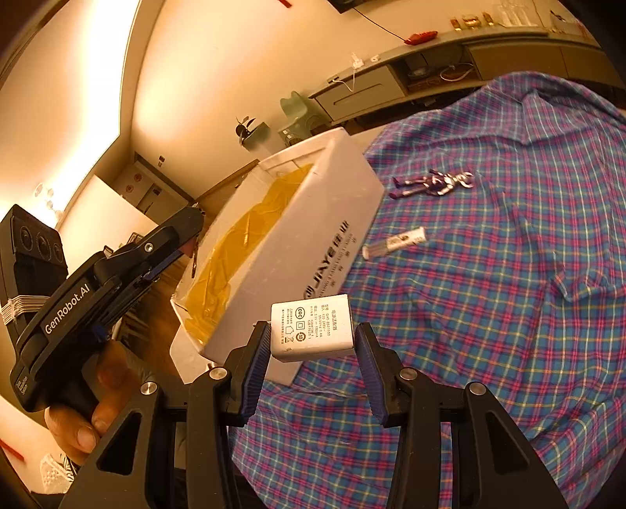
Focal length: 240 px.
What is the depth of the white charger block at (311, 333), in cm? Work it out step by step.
Actual size ≈ 3.1 cm
Endpoints: (308, 299), (315, 359)
Size in pixels = √((315 - 308)² + (359 - 299)²) = 60 px
Distance = focal length · actual size / size in pixels = 240 · 3.1 / 60 = 12.4 cm
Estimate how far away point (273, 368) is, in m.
0.242
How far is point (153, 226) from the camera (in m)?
3.719
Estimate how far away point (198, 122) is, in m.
2.494
